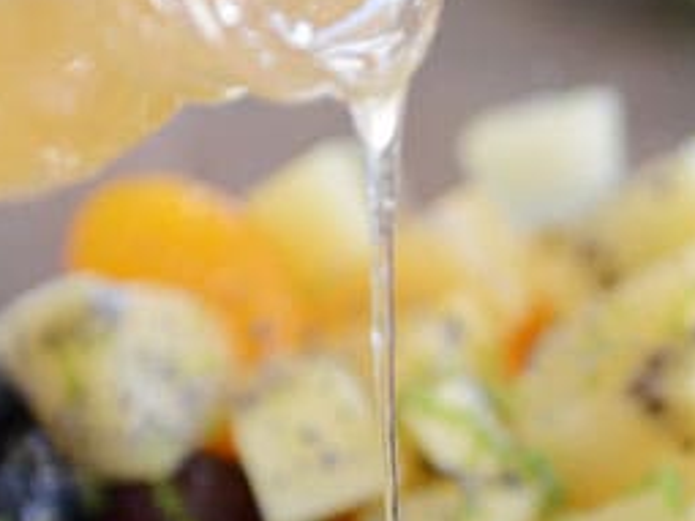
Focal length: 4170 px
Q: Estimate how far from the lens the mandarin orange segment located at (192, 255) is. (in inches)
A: 17.2 inches.
